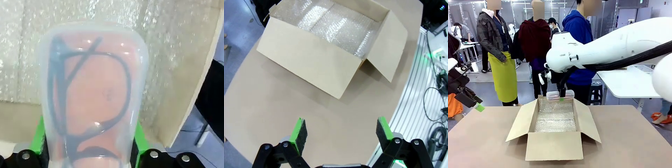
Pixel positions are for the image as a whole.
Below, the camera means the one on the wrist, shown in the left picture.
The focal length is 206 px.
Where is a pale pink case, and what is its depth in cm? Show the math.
Position in the image: (90, 105)
Opposite edges: (42, 109), (138, 112)
Span in the image = √((138 - 42)² + (112 - 109)²) = 96 px
True span ≈ 5.7 cm
Depth = focal length · true span / span in the image = 206 · 5.7 / 96 = 12.2 cm
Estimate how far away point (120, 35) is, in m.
0.11
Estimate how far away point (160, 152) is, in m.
0.11
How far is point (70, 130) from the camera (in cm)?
11.7
